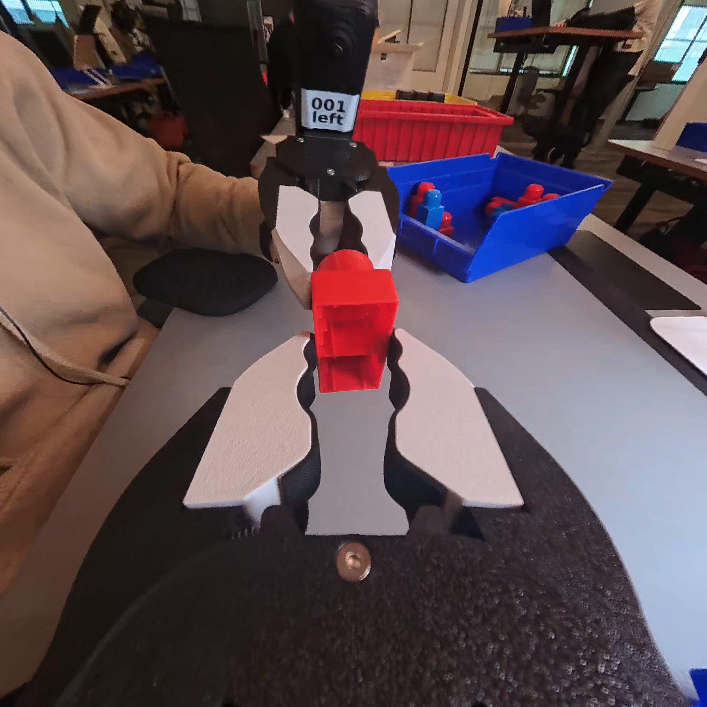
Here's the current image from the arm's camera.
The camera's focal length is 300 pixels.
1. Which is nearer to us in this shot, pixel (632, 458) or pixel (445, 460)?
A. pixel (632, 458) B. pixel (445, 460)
B
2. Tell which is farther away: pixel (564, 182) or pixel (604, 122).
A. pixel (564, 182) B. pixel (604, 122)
B
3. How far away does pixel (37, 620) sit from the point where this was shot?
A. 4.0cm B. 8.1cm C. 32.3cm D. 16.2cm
D
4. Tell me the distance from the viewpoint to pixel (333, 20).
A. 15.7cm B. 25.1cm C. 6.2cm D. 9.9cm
A
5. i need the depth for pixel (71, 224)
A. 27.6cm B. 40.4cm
A
